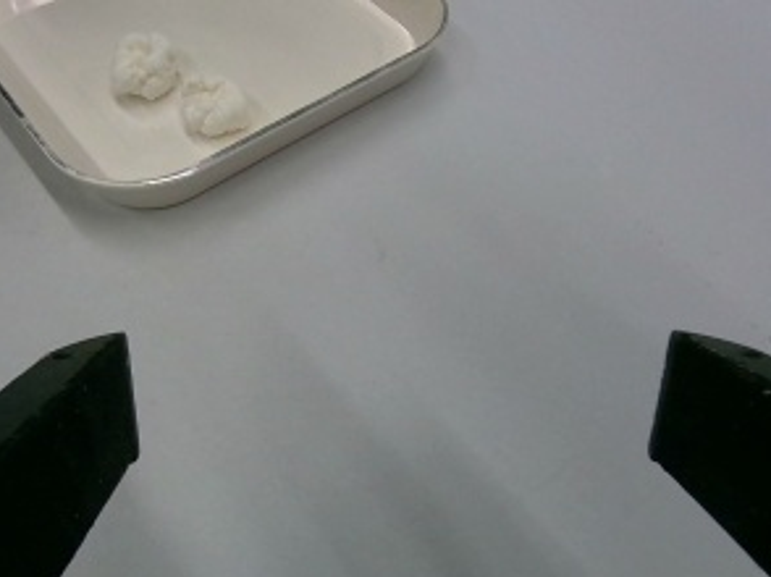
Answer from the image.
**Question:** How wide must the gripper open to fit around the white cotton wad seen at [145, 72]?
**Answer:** approximately 2.0 cm

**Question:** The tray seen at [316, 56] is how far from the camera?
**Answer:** approximately 21.1 cm

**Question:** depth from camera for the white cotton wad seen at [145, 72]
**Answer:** approximately 18.7 cm

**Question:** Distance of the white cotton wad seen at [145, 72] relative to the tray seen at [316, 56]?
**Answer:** approximately 6.3 cm

